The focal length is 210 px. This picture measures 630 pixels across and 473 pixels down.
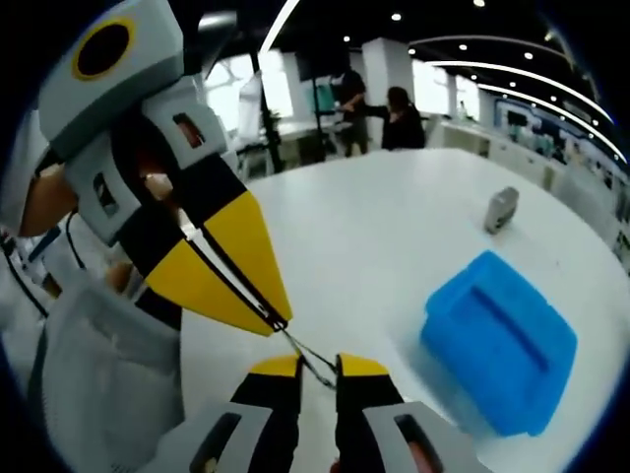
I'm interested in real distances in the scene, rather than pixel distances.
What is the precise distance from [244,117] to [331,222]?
60.6cm

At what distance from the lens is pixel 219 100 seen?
2702mm

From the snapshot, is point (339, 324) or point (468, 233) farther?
point (468, 233)

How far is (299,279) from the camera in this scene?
0.259 m

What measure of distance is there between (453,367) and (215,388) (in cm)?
22.2

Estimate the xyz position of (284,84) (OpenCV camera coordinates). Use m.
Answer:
(-0.596, -2.995, 2.873)

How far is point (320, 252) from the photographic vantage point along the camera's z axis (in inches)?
11.60

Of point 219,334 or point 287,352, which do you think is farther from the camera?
point 219,334

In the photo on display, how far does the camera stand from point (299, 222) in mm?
368

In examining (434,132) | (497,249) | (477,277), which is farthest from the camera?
(434,132)

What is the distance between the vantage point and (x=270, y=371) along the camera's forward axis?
7.8 cm

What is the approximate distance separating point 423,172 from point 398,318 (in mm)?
476

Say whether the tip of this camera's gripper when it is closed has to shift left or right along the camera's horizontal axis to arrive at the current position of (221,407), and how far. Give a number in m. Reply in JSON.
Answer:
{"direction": "left", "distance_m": 0.034}

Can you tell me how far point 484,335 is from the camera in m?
0.152

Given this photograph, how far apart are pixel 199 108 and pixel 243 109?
77.7cm

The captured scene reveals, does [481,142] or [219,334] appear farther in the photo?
[481,142]

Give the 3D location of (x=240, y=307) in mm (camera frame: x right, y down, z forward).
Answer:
(-25, 19, 62)

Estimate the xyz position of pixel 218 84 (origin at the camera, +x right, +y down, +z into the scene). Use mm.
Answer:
(-1773, -2941, 2513)

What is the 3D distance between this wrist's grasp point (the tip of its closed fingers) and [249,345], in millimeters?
107

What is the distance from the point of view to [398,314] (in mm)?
201

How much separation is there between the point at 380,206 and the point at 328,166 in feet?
1.014

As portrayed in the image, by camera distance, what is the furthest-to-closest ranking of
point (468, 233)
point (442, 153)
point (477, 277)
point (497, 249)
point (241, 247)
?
point (442, 153), point (468, 233), point (497, 249), point (477, 277), point (241, 247)

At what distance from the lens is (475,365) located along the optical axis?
0.105m

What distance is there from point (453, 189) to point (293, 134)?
1.619 metres

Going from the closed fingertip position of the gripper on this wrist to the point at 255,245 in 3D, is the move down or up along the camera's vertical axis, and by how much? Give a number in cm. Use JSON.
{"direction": "up", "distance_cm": 6.3}

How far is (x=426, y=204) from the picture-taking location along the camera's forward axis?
369mm

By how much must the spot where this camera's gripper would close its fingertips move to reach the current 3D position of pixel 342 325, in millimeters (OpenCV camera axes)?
(20, 15, 76)
